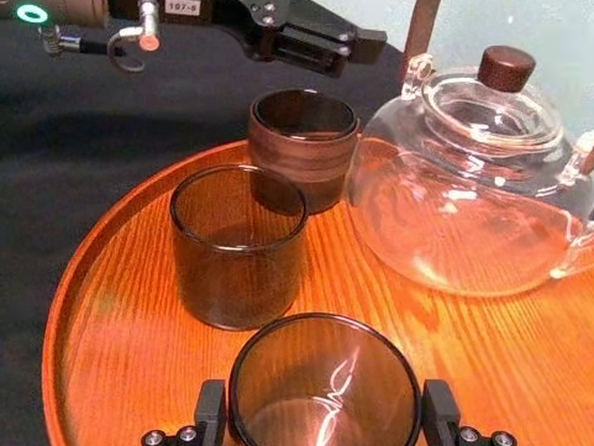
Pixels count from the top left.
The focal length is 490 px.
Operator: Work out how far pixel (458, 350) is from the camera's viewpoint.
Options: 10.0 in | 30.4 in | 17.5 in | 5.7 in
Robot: 10.0 in
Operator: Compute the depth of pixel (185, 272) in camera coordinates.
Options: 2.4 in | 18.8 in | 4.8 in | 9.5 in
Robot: 9.5 in
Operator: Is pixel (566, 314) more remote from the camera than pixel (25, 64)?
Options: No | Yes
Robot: No
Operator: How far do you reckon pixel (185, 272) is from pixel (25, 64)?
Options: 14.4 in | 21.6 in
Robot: 14.4 in
